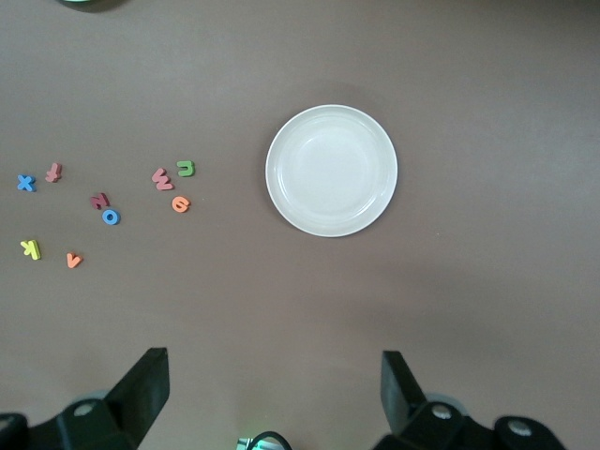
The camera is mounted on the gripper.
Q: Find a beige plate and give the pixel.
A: (331, 171)
